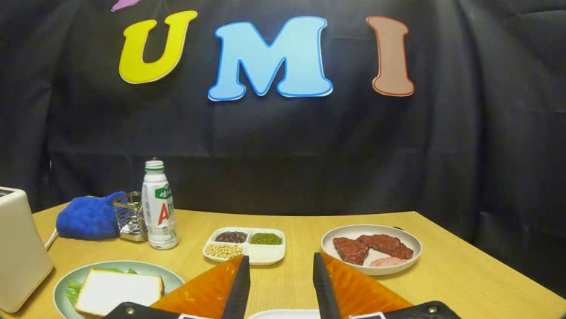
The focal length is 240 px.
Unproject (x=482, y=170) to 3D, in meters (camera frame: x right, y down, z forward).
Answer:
(0.626, 0.039, 0.578)

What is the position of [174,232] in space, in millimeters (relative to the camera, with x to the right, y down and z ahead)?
(-226, 173, 453)

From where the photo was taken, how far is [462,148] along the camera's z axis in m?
0.59

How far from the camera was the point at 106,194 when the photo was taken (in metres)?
0.72

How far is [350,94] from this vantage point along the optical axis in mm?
636

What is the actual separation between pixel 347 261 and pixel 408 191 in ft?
1.32

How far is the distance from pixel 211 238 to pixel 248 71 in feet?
1.67

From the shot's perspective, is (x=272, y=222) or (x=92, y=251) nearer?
(x=92, y=251)

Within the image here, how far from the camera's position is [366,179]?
0.66 m

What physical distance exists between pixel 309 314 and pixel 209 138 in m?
0.57

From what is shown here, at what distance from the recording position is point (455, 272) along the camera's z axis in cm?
29.8

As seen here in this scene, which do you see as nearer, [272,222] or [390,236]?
[390,236]

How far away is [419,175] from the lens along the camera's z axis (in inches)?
25.71

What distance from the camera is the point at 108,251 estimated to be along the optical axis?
0.36m

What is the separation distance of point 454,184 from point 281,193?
530mm

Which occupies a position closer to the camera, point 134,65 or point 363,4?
point 363,4

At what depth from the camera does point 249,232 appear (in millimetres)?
522
